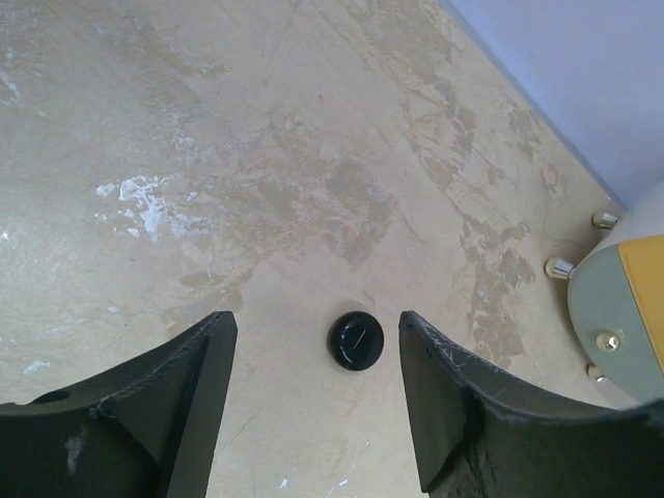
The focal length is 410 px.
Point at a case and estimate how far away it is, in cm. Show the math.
Pixel: (355, 338)
Edges: (355, 311), (355, 370)
Span in pixels = 370 - 311 = 59 px
Real span ≈ 4.8 cm
Distance from the camera = focal length * real span / span in pixels = 410 * 4.8 / 59 = 33.4 cm
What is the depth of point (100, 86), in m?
0.267
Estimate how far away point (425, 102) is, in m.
0.405
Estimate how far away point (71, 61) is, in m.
0.259
